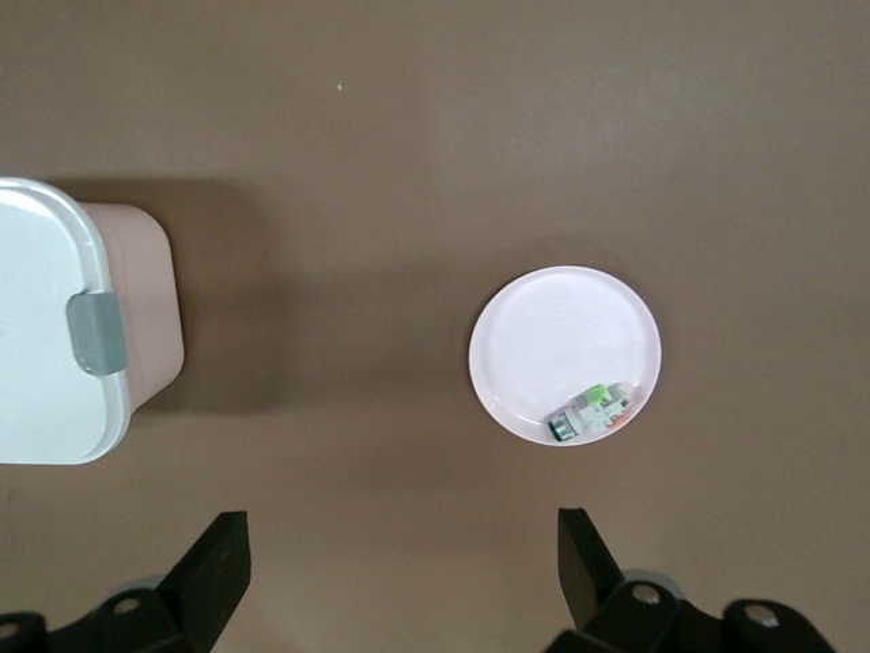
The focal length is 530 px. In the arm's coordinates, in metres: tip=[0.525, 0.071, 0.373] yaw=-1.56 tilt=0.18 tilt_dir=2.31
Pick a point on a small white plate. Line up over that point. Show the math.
Small white plate: pixel (566, 329)
Going straight down, the gripper lands at: (474, 300)
Error right in the image ~ 0.091 m
Error up in the image ~ -0.029 m
Image right, in the arm's axes = (cos(yaw), sin(yaw)) = (cos(-1.56), sin(-1.56)) = (0.011, -1.000)
Image up, in the arm's axes = (-sin(yaw), cos(yaw)) = (1.000, 0.011)
Move = error right * image right + error up * image up = 0.091 * (0.011, -1.000) + (-0.029) * (1.000, 0.011) = (-0.028, -0.091) m
Target = tip + move = (0.525, 0.071) + (-0.028, -0.091) = (0.497, -0.020) m
Distance to move = sqrt((-0.028)**2 + (-0.091)**2) = 0.095 m
Lined up before moving (within 0.02 m)? 0.095 >= 0.02, so no
